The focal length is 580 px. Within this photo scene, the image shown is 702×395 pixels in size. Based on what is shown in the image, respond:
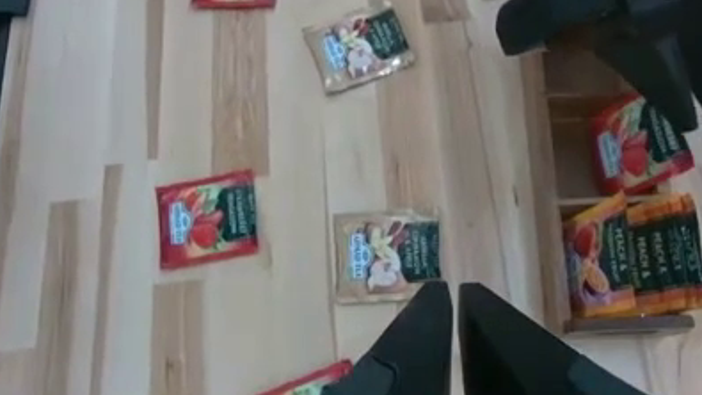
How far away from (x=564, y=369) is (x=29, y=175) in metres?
0.504

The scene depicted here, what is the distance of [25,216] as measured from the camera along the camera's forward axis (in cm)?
47.2

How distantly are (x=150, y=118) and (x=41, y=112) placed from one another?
0.097 m

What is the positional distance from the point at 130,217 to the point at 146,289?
0.059 meters

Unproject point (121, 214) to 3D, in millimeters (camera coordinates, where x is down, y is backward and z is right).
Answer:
(13, -459, -175)

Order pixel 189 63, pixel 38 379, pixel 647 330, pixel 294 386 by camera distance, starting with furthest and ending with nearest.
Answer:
pixel 189 63 → pixel 38 379 → pixel 294 386 → pixel 647 330

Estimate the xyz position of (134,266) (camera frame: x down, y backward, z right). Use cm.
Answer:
(5.1, -44.3, -16.0)

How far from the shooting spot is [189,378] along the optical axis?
1.343 feet

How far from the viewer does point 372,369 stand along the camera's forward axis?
0.232 ft

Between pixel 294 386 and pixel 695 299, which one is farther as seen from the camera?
pixel 294 386

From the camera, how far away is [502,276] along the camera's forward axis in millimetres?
396

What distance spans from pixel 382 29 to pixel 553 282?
24.6cm

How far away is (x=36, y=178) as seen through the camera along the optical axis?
0.482m

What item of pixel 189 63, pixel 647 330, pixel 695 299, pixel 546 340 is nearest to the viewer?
pixel 546 340

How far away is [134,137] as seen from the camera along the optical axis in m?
0.480

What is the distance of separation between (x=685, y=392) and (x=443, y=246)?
183mm

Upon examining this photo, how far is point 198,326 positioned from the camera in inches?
16.56

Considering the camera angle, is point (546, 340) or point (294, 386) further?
point (294, 386)

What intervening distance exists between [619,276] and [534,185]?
0.345 ft

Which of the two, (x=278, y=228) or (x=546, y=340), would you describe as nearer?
(x=546, y=340)

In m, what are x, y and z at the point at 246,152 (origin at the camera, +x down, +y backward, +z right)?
(-0.035, -0.460, -0.081)

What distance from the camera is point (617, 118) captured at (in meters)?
0.378

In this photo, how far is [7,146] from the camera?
0.496 metres
